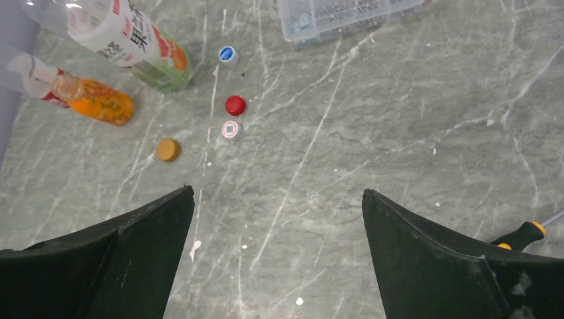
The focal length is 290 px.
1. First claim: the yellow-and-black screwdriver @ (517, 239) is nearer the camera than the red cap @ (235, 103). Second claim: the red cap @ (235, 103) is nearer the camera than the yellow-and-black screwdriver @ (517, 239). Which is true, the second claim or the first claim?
the first claim
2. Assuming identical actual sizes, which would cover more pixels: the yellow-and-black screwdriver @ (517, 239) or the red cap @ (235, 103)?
the yellow-and-black screwdriver
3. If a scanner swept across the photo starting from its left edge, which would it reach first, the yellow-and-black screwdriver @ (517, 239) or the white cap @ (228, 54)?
the white cap
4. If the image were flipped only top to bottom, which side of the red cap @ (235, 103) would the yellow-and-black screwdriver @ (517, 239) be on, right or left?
right
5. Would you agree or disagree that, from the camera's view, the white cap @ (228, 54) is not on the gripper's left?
disagree
